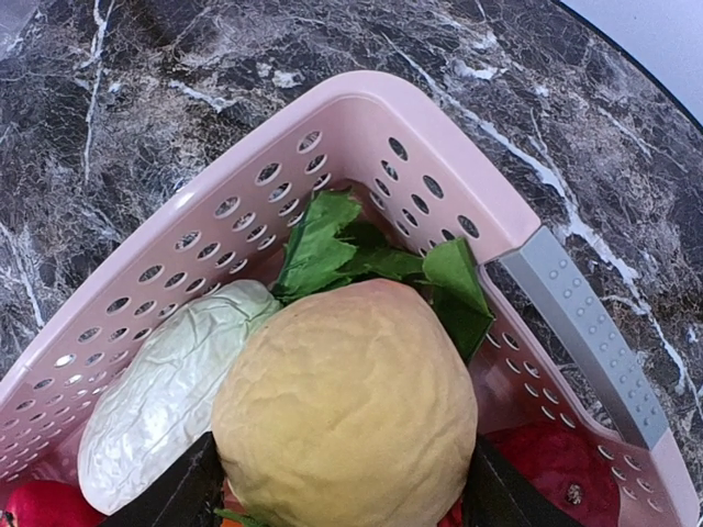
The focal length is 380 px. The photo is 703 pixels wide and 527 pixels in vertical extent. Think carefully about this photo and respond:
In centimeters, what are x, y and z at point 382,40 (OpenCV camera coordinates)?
(2.3, -12.4, 18.3)

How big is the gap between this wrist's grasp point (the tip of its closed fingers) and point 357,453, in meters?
0.034

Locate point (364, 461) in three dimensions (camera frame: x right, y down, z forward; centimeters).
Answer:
(0.4, 3.7, 6.4)

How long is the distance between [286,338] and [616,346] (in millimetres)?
87

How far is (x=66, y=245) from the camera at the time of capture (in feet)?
0.566

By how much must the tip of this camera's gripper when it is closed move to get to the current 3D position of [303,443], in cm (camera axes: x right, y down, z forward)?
(-0.7, -1.8, -2.8)

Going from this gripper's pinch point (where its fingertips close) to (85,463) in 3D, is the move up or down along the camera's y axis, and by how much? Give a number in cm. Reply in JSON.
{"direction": "down", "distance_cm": 2.9}

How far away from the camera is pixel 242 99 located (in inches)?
7.07

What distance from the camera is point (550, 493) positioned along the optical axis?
0.297ft

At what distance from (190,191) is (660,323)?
0.794 ft

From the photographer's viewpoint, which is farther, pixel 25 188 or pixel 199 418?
pixel 25 188

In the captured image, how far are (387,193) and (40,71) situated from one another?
268mm

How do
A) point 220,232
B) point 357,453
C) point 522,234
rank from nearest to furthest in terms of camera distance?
point 357,453 → point 522,234 → point 220,232

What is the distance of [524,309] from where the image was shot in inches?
6.54

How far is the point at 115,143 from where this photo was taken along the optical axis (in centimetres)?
17.9

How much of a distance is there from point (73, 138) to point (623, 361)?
28.0 cm

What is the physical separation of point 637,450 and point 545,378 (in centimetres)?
4.4

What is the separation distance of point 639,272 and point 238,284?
208 mm

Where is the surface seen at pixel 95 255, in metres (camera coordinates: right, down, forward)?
(-0.131, -0.005, 0.172)

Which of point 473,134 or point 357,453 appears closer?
point 357,453

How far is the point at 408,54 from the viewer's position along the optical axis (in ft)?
0.596

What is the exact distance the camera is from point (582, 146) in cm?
17.5

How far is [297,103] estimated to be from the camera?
9.0 cm

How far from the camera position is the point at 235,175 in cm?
9.0

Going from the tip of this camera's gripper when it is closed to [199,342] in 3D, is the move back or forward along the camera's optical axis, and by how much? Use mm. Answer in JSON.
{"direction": "forward", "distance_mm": 22}

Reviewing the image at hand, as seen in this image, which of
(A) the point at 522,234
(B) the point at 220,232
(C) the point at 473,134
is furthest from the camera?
(C) the point at 473,134
